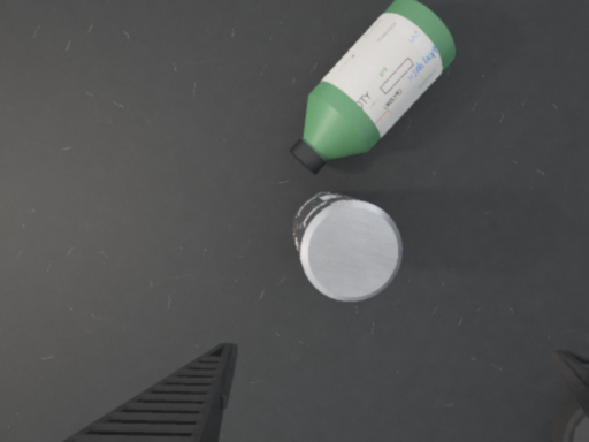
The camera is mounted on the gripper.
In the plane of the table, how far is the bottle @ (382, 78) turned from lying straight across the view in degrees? ~47°
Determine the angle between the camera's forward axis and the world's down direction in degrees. ~7°
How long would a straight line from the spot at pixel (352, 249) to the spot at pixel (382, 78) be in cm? ~13 cm
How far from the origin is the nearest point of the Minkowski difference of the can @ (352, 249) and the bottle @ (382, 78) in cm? ~2 cm
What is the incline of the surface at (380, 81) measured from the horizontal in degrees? ~1°
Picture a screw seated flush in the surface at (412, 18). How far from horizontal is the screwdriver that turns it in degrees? ~66°
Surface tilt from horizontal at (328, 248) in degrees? ~0°
